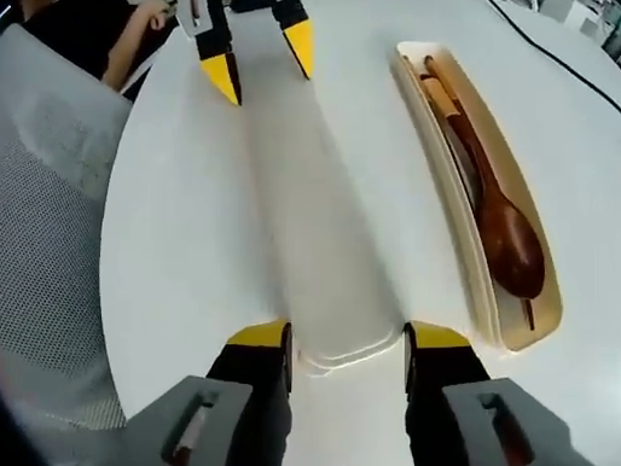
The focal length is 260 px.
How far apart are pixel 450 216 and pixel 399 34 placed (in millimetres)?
220

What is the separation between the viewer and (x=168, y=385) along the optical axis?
131 millimetres

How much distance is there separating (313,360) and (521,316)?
0.128 meters

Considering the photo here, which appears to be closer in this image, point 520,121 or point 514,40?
point 520,121

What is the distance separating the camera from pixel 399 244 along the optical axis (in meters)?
0.140

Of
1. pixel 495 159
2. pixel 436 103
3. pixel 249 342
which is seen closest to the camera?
pixel 249 342

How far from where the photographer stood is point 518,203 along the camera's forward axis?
4.72 inches

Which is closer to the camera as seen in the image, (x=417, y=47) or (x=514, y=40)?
(x=417, y=47)

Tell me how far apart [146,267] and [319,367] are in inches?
5.31

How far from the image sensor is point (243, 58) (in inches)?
8.43

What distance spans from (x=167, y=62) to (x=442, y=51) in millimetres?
330

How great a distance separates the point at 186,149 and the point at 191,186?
0.127 ft

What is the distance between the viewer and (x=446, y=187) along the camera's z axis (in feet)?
0.468

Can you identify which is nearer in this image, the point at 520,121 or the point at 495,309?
the point at 495,309

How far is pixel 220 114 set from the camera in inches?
7.49

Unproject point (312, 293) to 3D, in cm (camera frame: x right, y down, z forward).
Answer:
(0.1, 3.4, 13.9)

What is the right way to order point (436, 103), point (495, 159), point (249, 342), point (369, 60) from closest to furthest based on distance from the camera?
point (249, 342) → point (495, 159) → point (436, 103) → point (369, 60)

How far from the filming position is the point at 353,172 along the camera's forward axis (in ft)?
0.517

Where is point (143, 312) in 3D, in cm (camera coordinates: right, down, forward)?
(-12.1, 5.8, 14.8)

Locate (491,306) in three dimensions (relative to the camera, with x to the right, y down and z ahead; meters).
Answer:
(0.094, 0.042, 0.107)

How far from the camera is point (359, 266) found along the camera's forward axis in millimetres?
140

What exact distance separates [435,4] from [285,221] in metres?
0.402

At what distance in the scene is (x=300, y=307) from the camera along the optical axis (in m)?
0.138
